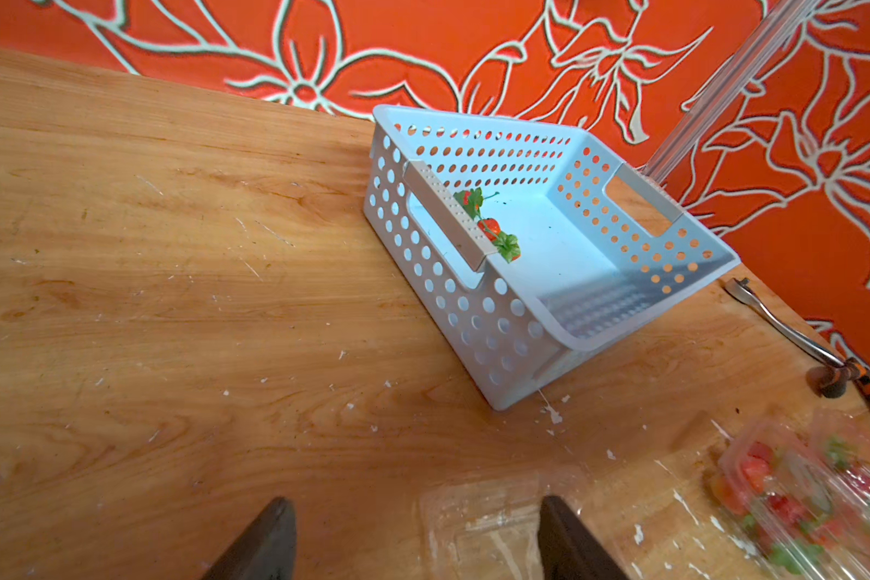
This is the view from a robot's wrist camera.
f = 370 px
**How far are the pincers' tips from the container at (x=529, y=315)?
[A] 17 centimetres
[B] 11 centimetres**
[B]

